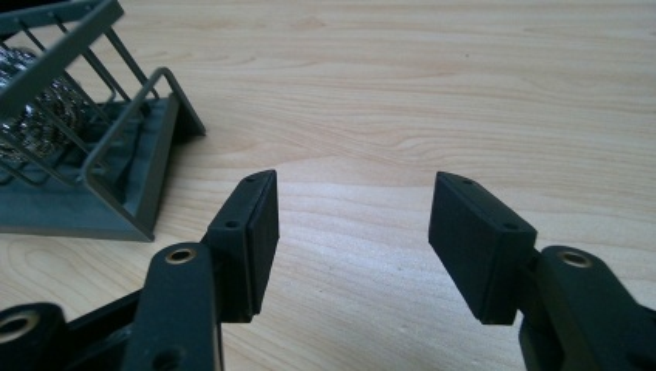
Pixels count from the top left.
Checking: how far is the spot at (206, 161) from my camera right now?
About 23.4 cm
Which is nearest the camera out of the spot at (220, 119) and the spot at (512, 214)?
The spot at (512, 214)
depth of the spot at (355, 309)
About 15.2 cm
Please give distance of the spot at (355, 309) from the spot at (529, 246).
About 9.6 cm
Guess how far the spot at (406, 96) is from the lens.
About 23.5 cm
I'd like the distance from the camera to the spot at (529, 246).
About 7.2 cm
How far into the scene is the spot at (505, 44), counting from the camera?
About 24.9 cm
